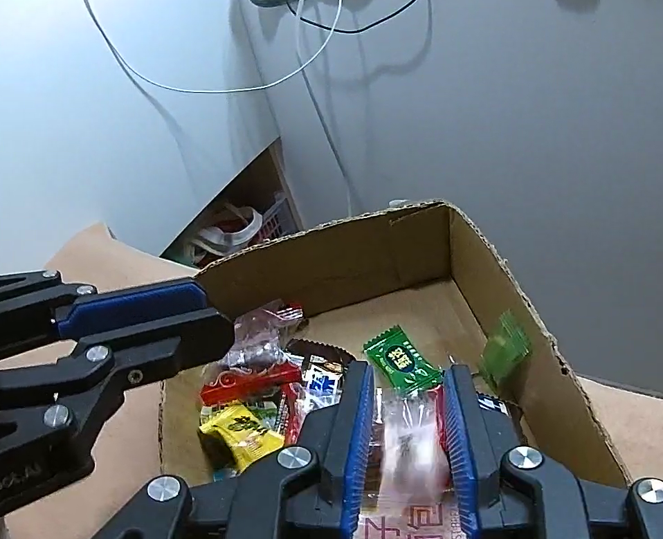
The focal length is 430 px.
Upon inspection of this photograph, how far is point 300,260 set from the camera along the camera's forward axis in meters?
0.25

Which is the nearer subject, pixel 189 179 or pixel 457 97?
pixel 457 97

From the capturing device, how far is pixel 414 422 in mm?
122

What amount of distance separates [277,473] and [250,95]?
0.69 meters

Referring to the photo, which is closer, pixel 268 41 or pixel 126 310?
pixel 126 310

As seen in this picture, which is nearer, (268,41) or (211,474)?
(211,474)

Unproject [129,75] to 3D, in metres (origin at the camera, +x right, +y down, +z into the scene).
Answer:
(-0.276, -0.248, 0.474)

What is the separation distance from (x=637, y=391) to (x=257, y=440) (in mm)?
877

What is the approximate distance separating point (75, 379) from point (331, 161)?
2.229 feet

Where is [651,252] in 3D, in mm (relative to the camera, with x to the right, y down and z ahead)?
(467, -26, 499)

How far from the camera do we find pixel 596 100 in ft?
1.35

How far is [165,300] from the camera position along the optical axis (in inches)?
5.86

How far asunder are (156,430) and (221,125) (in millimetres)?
516

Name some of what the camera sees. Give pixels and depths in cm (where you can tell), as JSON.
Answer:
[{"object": "cardboard box", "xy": [475, 261], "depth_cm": 21.9}, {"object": "pale pink packet", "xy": [412, 451]}, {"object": "green candy", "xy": [402, 361], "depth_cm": 22.7}]

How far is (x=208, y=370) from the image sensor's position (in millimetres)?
233

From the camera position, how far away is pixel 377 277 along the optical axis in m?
0.26

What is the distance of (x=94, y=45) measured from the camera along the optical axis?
0.41 meters

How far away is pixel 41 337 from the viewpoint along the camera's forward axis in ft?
0.44
